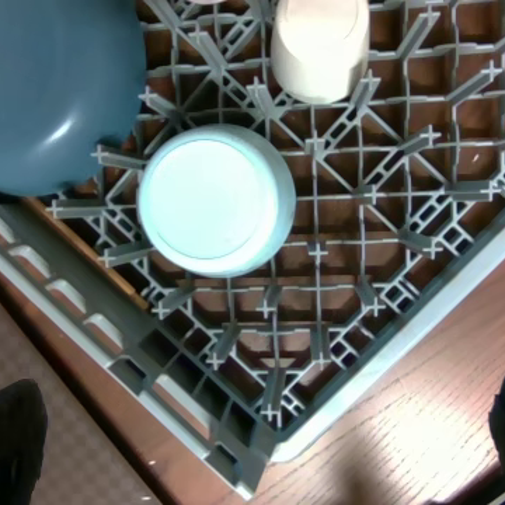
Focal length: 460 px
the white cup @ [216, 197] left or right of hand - Left.
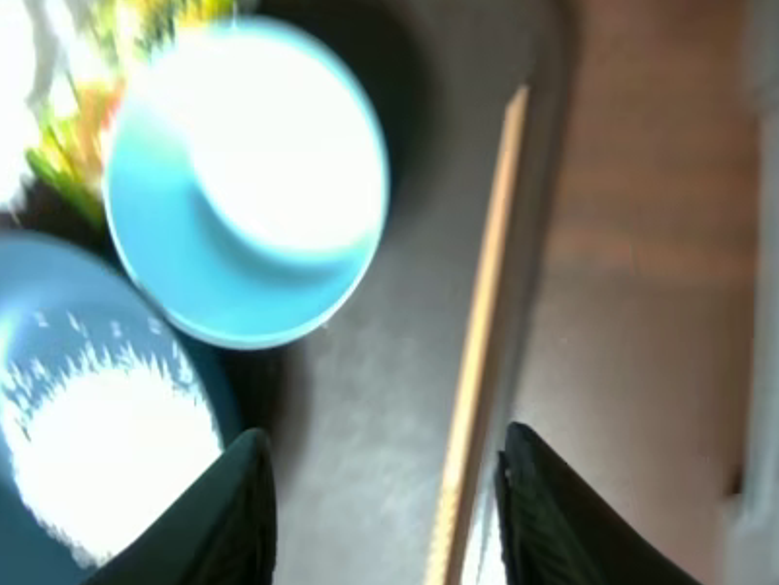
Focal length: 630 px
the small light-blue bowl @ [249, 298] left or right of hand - Left.
